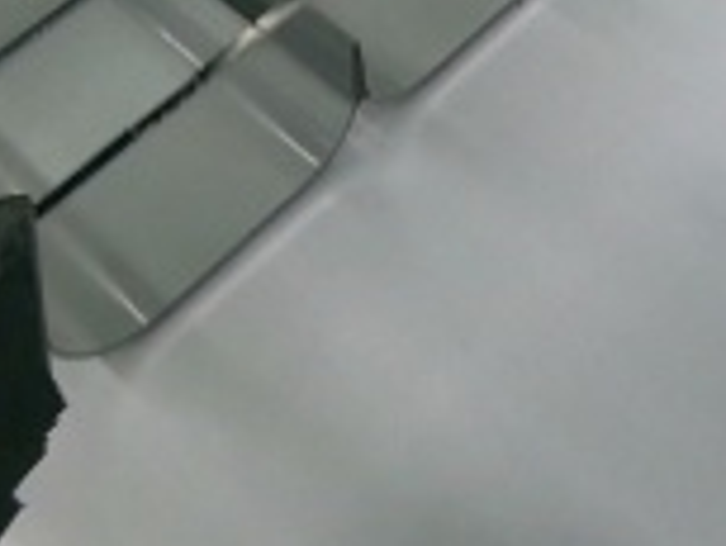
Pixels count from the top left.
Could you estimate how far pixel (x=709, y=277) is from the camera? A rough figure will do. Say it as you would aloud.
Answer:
Sixteen centimetres.
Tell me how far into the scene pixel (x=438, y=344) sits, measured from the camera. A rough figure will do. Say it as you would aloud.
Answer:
Sixteen centimetres.
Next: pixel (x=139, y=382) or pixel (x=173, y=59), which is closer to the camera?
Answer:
Pixel (x=139, y=382).
